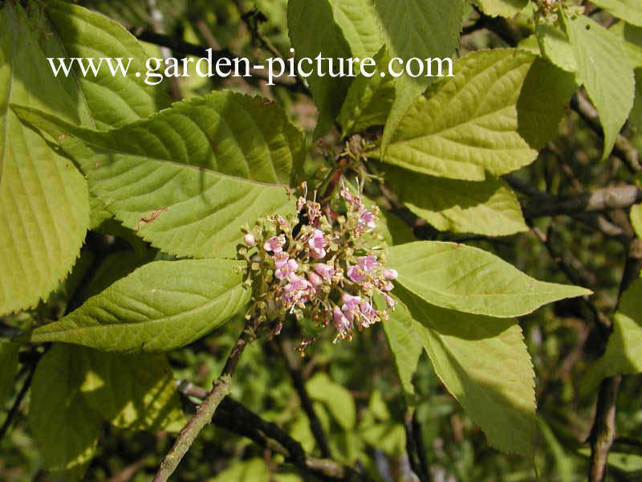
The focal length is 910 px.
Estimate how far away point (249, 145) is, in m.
0.30
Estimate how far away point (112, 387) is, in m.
0.37
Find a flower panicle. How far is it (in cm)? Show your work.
Position in the image: (319, 267)
Edges: (239, 251), (396, 275)
Span in pixels = √((396 - 239)² + (275 - 251)²) = 159 px
Physical span ≈ 5.3 cm
Depth = focal length × physical span / span in pixels = 910 × 5.3 / 159 = 30.3 cm
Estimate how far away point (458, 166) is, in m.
0.33
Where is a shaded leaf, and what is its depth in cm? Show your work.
Position in the image: (154, 308)
Edges: (32, 341), (241, 283)
Span in pixels = √((241 - 32)² + (341 - 283)²) = 217 px
Physical span ≈ 6.7 cm
Depth = focal length × physical span / span in pixels = 910 × 6.7 / 217 = 28.1 cm
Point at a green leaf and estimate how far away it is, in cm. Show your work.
Position in the image: (189, 169)
Edges: (16, 111), (290, 171)
Span in pixels = √((290 - 16)² + (171 - 111)²) = 280 px
Physical span ≈ 8.9 cm
Depth = focal length × physical span / span in pixels = 910 × 8.9 / 280 = 28.9 cm
